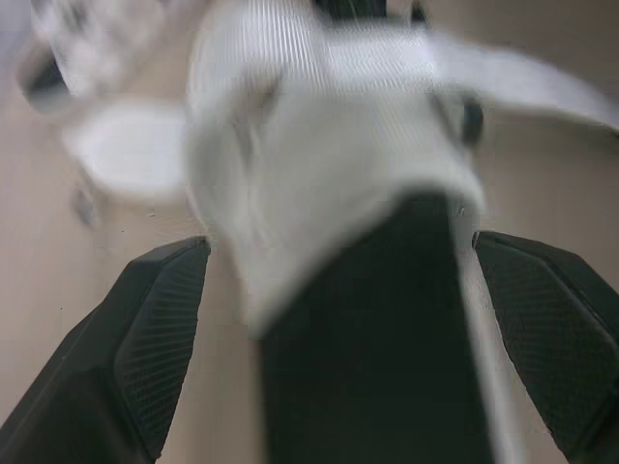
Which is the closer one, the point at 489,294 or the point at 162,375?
the point at 162,375

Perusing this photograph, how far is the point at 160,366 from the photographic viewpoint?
6.7cm

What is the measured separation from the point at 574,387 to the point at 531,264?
0.024 metres

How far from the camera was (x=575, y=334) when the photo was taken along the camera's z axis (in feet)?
0.209

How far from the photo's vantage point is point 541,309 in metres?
0.073

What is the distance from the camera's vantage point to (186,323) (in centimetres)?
8.0

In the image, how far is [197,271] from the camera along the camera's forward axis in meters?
0.089

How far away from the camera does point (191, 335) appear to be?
8.4cm

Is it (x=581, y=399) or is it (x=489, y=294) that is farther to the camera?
(x=489, y=294)

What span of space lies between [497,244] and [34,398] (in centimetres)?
9.4

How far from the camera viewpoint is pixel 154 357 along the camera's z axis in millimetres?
66

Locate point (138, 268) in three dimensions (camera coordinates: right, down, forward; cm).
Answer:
(-3.4, 0.8, 7.5)

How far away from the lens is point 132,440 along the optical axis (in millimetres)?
59

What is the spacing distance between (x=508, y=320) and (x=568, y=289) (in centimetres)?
2.0

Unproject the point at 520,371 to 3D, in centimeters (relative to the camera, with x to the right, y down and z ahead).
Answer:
(4.4, 3.0, 7.9)

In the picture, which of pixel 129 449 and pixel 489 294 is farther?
pixel 489 294

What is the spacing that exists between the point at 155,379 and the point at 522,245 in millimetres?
79

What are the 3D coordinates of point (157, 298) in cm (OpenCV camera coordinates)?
(-2.8, 1.3, 6.8)

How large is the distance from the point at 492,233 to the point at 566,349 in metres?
0.036

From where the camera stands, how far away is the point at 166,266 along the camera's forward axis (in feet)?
0.243
